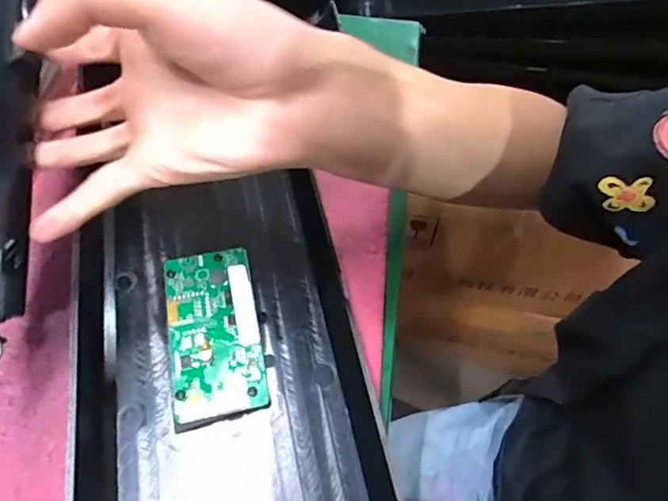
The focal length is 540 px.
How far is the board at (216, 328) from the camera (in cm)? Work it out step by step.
Endpoints: (199, 254), (223, 419)
Real size ≈ 9.2 cm
Size in the image = √((223 − 199)² + (419 − 254)²) = 167 px
Depth = focal length × real size / size in the image = 540 × 9.2 / 167 = 29.7 cm
